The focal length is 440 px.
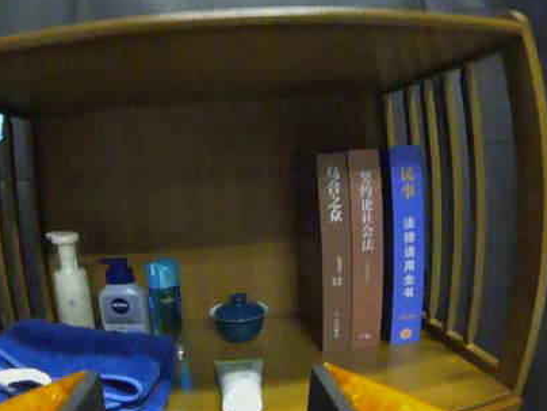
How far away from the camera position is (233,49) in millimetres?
361

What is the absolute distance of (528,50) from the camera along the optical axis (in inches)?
12.72

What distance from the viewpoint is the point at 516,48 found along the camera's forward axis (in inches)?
13.22

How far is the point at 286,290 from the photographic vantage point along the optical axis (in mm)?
668

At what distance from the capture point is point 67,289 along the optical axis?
492mm

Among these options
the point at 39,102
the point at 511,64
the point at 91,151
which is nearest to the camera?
the point at 511,64

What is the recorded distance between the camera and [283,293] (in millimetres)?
668

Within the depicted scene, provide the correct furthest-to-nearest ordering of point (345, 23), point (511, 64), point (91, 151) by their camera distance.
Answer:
point (91, 151) → point (511, 64) → point (345, 23)

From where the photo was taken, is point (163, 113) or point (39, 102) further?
point (163, 113)

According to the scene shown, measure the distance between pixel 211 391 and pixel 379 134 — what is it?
480 mm

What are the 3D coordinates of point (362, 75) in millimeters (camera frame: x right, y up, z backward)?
(113, 180, -515)

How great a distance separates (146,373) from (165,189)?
34.3 cm

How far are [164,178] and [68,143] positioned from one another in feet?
0.525

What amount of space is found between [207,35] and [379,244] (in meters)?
0.321

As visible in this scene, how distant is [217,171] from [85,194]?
0.201 meters

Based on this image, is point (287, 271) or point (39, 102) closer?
point (39, 102)

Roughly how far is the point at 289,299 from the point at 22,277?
1.279ft

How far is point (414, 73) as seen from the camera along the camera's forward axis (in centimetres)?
51.1

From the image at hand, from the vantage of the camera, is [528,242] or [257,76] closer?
[528,242]

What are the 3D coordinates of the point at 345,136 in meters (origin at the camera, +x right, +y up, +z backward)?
(0.112, 0.119, -0.662)

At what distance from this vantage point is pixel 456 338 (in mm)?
469

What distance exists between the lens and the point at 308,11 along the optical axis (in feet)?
0.991

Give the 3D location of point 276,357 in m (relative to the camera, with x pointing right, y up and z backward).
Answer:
(0.009, -0.206, -0.499)
